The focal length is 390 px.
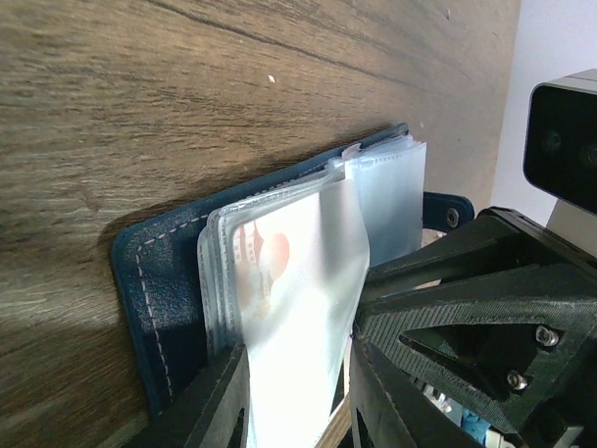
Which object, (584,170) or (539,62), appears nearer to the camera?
(584,170)

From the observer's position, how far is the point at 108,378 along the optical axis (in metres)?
0.07

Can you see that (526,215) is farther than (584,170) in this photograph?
Yes

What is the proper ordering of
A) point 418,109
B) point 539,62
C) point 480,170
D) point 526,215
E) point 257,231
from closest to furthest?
point 257,231 → point 418,109 → point 480,170 → point 539,62 → point 526,215

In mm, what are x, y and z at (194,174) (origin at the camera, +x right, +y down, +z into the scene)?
(-23, -11, 84)

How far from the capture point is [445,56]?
252mm

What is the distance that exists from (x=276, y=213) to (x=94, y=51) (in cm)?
5.0

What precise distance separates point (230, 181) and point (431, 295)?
78 millimetres

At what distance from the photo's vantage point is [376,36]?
155mm

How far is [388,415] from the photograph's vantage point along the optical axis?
0.06 metres

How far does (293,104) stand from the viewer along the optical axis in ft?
0.37

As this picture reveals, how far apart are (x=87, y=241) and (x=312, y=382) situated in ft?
0.27

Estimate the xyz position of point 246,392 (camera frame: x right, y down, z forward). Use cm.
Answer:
(-1.3, 4.1, 9.3)

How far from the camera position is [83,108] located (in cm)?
6.2

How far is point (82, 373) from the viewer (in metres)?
0.07

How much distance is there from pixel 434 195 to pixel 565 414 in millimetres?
104

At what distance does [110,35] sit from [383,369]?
0.08 meters

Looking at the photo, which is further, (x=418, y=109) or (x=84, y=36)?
(x=418, y=109)

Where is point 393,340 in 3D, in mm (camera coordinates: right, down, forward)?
(32, 39, 129)

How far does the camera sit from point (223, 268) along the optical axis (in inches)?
3.29

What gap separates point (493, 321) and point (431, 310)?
0.02 meters

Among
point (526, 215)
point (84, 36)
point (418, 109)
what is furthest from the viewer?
point (526, 215)

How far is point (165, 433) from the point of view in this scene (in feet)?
0.18
